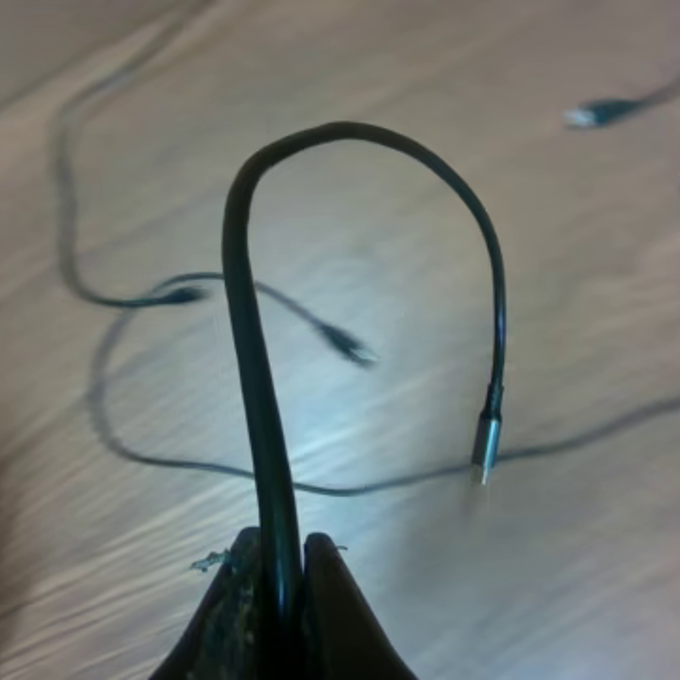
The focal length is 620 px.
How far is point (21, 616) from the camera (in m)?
0.458
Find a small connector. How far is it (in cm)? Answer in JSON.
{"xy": [599, 112], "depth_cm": 46.3}
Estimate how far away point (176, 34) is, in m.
0.518
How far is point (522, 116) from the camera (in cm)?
47.0
